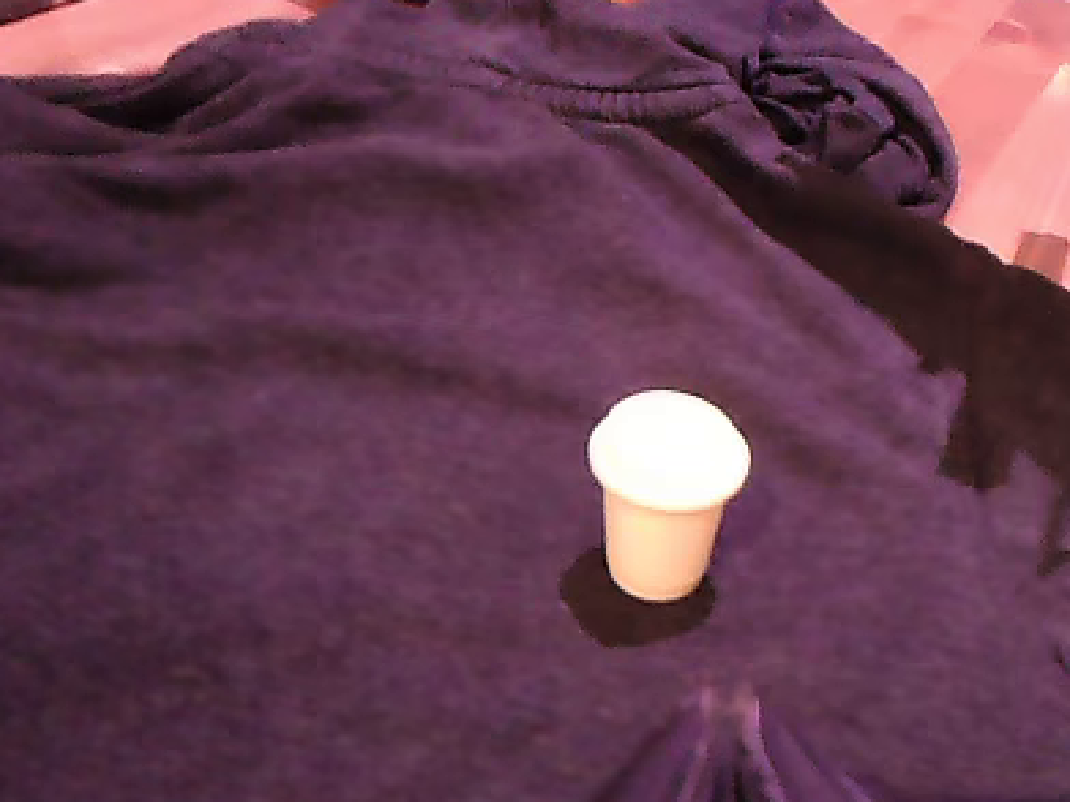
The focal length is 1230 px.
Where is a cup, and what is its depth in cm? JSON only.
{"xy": [670, 456], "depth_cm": 27.9}
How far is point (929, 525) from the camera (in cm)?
32.2
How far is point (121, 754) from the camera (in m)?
0.248
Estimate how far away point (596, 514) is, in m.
0.319
